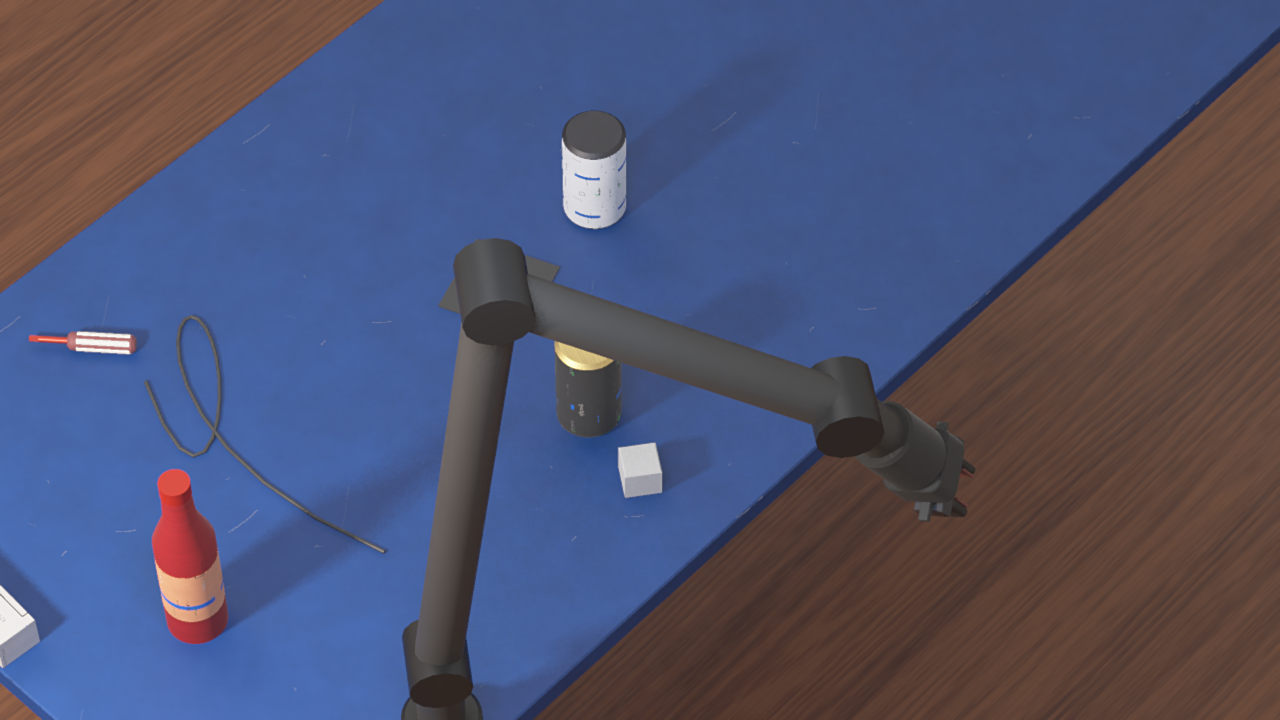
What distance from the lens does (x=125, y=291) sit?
3800 mm

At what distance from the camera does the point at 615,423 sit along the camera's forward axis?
3689mm

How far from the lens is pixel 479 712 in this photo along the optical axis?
3.457 metres

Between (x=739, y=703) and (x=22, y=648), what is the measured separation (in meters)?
1.056

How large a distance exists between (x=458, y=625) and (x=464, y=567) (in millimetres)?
95

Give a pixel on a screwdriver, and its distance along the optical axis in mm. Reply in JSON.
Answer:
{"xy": [93, 342], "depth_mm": 3737}

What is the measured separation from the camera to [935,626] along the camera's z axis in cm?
436.1

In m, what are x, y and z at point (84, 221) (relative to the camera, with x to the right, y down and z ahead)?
(-0.719, -0.179, 4.729)

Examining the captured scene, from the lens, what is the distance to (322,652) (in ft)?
11.601

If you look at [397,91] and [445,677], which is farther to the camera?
[397,91]

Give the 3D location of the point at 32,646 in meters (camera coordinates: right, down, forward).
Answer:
(-0.588, 0.277, 3.537)

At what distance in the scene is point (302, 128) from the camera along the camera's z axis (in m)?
3.933

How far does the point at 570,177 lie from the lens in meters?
3.795

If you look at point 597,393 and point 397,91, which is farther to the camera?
point 397,91

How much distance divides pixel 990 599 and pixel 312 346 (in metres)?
1.028

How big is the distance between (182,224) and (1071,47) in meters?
0.988

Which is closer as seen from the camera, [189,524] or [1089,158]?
[189,524]

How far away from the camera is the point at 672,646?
14.249 feet

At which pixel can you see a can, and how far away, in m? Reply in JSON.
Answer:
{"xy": [586, 391], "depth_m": 3.622}
